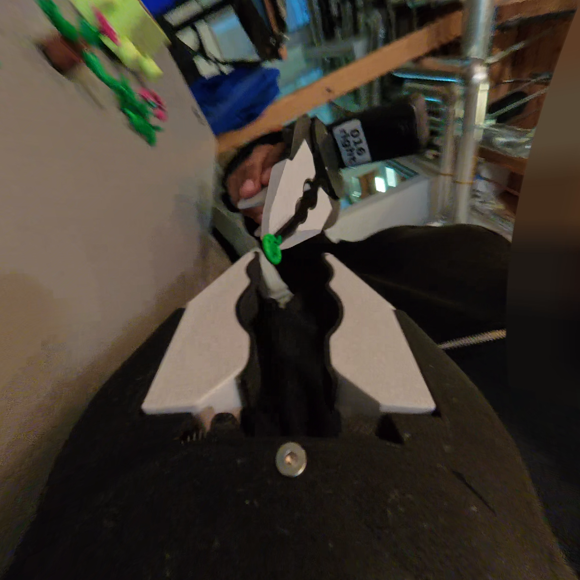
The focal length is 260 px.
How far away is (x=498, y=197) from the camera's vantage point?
9.841 ft

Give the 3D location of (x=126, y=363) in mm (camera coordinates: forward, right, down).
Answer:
(75, -46, 20)

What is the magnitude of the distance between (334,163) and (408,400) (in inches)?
9.38

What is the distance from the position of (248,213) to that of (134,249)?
138 millimetres

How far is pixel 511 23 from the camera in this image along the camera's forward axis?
1.955 m

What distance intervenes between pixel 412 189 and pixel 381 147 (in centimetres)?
332.2

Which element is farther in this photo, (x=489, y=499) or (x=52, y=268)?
(x=52, y=268)

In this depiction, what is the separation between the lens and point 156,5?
299mm

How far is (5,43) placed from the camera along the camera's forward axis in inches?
4.55

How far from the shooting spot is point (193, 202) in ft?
0.869

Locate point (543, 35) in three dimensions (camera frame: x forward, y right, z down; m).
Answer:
(2.127, 2.202, -2.208)

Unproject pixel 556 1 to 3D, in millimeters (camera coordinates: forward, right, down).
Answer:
(1700, 1855, -2012)

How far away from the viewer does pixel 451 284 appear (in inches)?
11.06

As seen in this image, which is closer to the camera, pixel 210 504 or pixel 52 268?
pixel 210 504

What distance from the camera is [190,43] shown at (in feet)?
15.787

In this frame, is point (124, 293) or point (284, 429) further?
point (284, 429)

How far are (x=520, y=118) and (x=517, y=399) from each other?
3.711 meters

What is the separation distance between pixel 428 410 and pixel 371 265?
31.0cm

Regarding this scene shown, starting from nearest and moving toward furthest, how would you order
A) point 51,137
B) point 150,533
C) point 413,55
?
point 150,533, point 51,137, point 413,55

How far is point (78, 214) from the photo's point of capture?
11.7cm

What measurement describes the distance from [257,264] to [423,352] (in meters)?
0.078

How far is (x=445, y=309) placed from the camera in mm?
259

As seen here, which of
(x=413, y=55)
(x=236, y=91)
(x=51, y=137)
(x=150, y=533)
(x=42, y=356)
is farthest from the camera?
(x=413, y=55)
